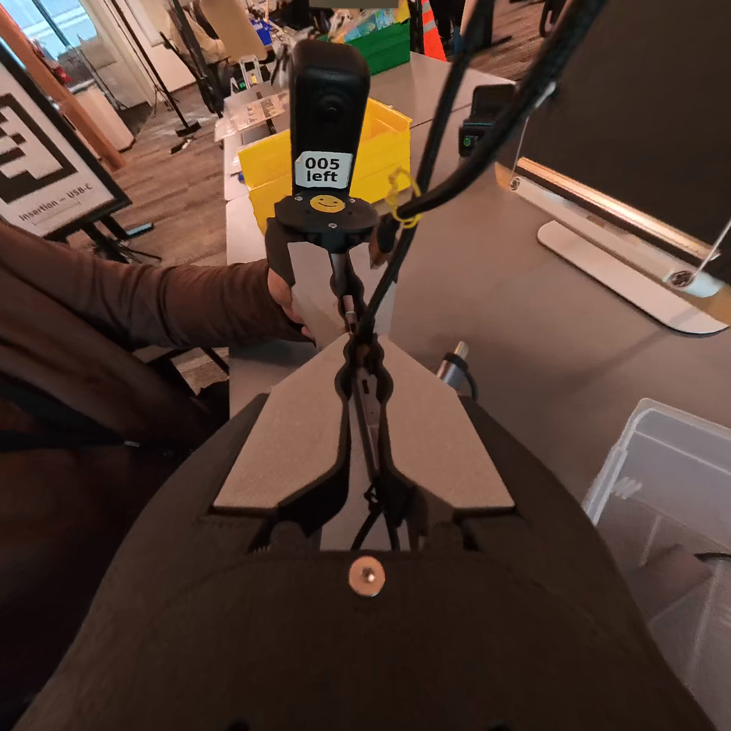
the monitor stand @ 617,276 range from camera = 13.5 inches
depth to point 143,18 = 171.7 inches
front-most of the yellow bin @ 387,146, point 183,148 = the yellow bin @ 387,146
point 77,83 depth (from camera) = 173.6 inches
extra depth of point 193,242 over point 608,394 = 84.1 inches
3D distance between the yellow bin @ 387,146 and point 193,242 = 96.2 inches
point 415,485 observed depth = 2.7 inches
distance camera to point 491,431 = 3.2 inches
